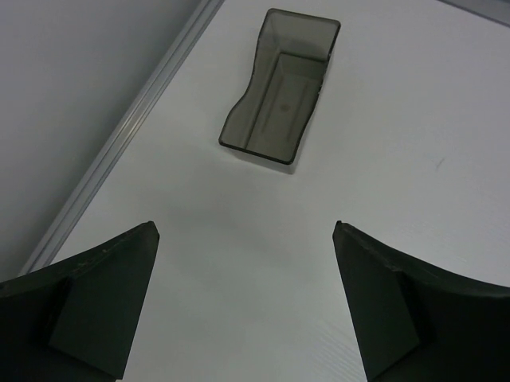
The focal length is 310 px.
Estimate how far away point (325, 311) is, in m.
0.33
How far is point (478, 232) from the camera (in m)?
0.32
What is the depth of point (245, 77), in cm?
39.8
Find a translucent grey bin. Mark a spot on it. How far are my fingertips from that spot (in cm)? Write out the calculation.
Where the fingertips would meet: pixel (243, 230), depth ≈ 14.9 cm
Translucent grey bin: pixel (266, 123), depth ≈ 37.8 cm
Forward = object depth − fingertip depth = 37.8 − 14.9 = 22.9 cm
Right of the fingertips ≈ 1.7 cm
Down from the fingertips ≈ -10.0 cm
Distance = √(forward² + right² + down²) = √(22.9² + 1.7² + (-10.0)²) = 25.0 cm
